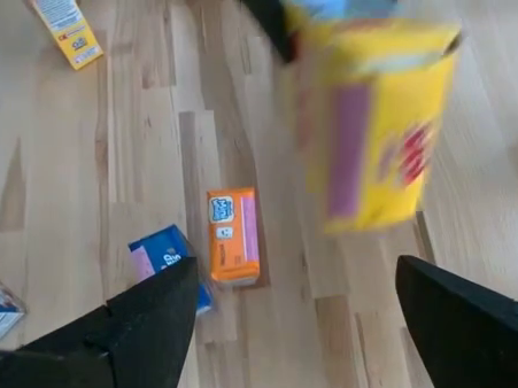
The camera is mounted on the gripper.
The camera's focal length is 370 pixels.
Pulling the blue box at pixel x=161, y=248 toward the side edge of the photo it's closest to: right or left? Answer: left
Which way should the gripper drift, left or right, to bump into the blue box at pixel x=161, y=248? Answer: left
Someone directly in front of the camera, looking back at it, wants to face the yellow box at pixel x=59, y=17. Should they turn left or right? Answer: right
